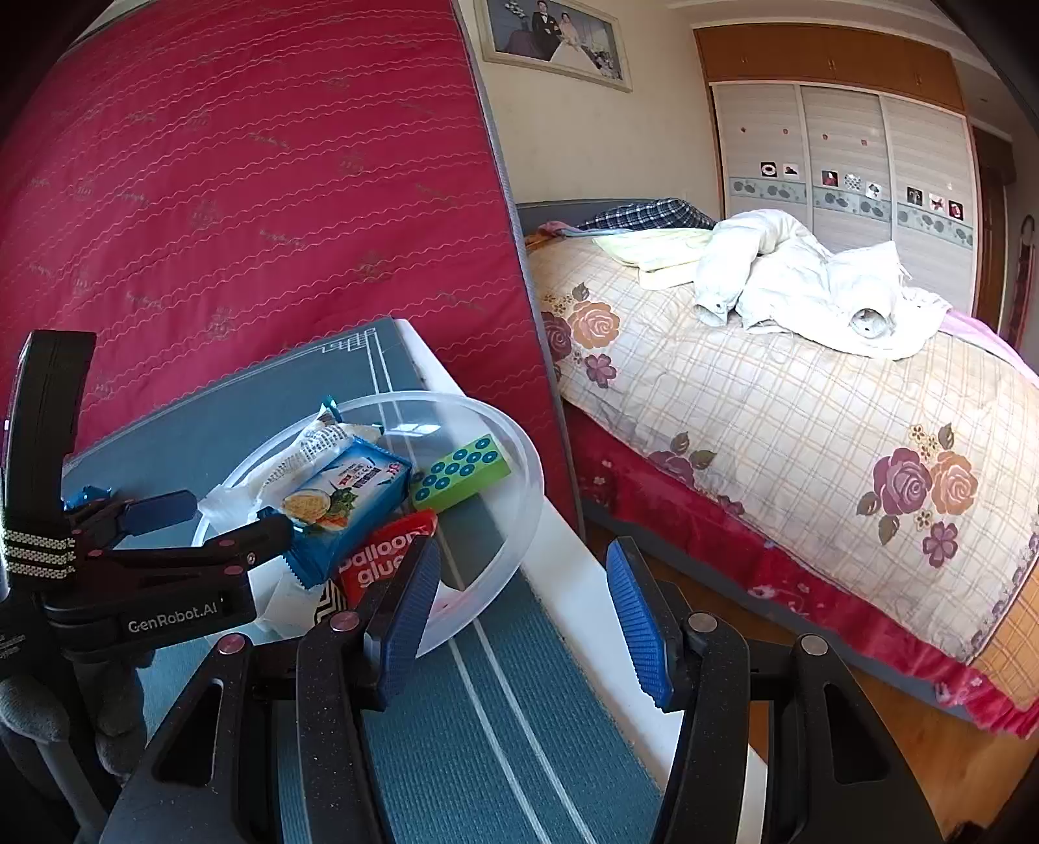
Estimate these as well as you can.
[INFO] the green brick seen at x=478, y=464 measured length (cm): 5.9
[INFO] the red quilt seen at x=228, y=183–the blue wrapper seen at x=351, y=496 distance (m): 0.759
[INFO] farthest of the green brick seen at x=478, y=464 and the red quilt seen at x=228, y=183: red quilt
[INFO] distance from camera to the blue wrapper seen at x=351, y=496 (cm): 19.6
